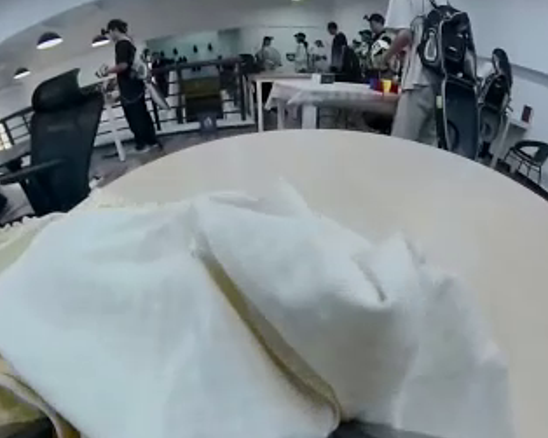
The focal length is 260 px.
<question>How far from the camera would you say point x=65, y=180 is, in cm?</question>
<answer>Roughly 116.1 cm</answer>
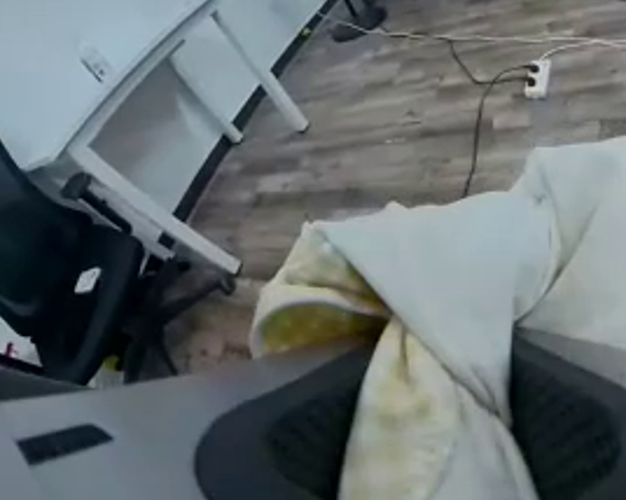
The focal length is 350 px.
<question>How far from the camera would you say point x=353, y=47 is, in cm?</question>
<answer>Roughly 206.6 cm</answer>
